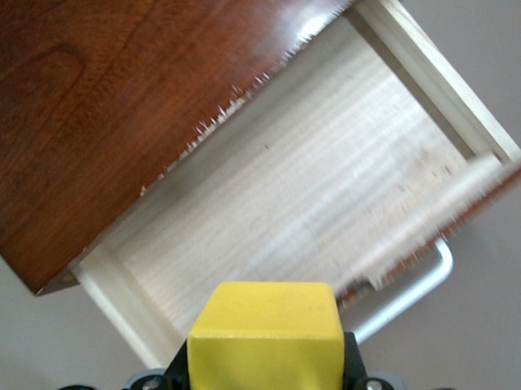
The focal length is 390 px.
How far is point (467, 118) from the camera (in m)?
0.29
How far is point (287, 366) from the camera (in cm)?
11.9
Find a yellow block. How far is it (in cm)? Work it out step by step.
Location: (265, 342)
Edges: (189, 366), (343, 366)
Size in the image = 343 - 189 = 154 px
Actual size: about 4.8 cm
Distance = focal length * actual size / size in the image = 390 * 4.8 / 154 = 12.2 cm
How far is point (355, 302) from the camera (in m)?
0.32
